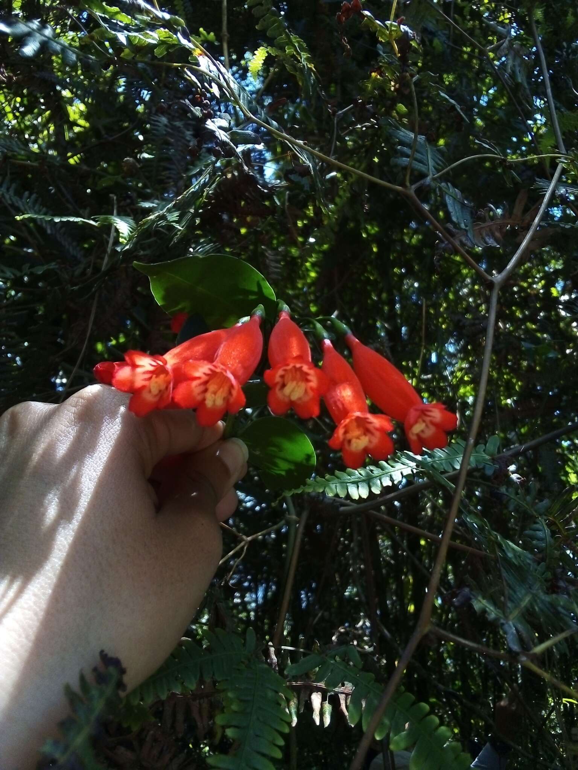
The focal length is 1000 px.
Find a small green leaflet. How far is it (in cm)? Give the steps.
Location: (209, 288)
Edges: (135, 266), (275, 299)
Apparent size = √((275 − 135)² + (299 − 266)²) = 144 px
Physical size ≈ 7.6 cm
Distance = focal length × physical size ÷ apparent size = 1000 × 7.6 ÷ 144 = 52.8 cm
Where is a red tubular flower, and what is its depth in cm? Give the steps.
Location: (353, 413)
Edges: (324, 340), (373, 458)
Apparent size = √((373 − 324)² + (458 − 340)²) = 128 px
Physical size ≈ 6.5 cm
Distance = focal length × physical size ÷ apparent size = 1000 × 6.5 ÷ 128 = 50.8 cm
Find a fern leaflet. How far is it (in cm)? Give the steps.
Location: (395, 471)
Edges: (284, 493), (494, 448)
Apparent size = √((494 − 284)² + (493 − 448)²) = 215 px
Physical size ≈ 11.6 cm
Distance = focal length × physical size ÷ apparent size = 1000 × 11.6 ÷ 215 = 54.0 cm
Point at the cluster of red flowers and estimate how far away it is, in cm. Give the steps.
Location: (288, 386)
Edges: (97, 364), (455, 416)
Apparent size = √((455 − 97)² + (416 − 364)²) = 362 px
Physical size ≈ 18.0 cm
Distance = focal length × physical size ÷ apparent size = 1000 × 18.0 ÷ 362 = 49.7 cm
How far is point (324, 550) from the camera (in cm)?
71.8
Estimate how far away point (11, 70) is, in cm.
67.2
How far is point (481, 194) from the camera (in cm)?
71.4
